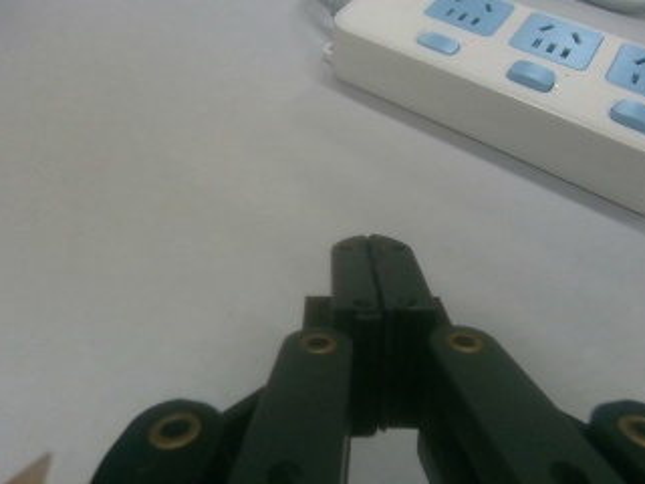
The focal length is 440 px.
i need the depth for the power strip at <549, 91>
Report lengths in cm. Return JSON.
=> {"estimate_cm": 17.3}
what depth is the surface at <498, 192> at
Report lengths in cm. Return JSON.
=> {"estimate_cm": 18.2}
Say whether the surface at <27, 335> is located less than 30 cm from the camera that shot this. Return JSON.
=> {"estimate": true}
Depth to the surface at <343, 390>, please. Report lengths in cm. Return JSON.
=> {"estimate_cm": 6.2}
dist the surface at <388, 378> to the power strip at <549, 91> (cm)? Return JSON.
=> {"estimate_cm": 14.7}
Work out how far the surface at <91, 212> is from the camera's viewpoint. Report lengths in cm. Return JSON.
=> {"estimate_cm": 17.4}
